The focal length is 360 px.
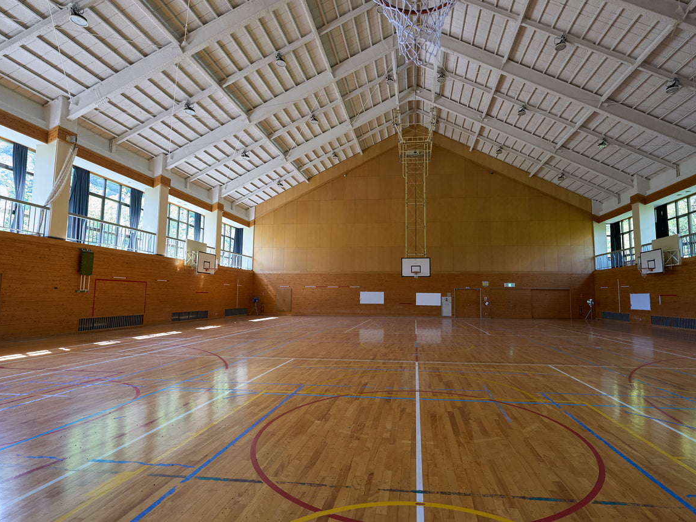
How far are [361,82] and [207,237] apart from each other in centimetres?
1243

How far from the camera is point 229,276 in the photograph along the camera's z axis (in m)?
23.4

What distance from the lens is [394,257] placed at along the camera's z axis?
24.0 metres

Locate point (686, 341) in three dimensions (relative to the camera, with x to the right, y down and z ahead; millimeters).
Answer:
(11355, 2707, 11210)

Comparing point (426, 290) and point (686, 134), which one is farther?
point (426, 290)

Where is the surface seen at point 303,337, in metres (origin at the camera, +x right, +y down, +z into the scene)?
(-1.48, 2.68, 12.86)

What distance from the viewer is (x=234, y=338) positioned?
1263 centimetres

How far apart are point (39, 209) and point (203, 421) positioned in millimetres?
12184

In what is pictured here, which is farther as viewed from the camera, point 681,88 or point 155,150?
point 155,150

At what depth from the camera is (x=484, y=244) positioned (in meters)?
23.1

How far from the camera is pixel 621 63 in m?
11.7

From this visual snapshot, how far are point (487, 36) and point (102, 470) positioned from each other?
1677 centimetres

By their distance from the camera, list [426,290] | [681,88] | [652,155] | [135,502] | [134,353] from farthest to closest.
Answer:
1. [426,290]
2. [652,155]
3. [681,88]
4. [134,353]
5. [135,502]

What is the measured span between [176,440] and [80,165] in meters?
14.7

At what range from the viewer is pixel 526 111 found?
1631 centimetres

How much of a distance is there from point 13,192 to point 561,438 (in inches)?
673

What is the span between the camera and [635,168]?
674 inches

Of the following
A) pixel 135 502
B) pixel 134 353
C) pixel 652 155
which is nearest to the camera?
pixel 135 502

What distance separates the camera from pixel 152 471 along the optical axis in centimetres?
320

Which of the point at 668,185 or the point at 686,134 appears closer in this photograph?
the point at 686,134

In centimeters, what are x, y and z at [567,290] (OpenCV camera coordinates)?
(1404, 187, 2193)

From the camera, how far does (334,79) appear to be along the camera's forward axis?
1543 centimetres

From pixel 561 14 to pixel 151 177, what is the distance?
57.6ft
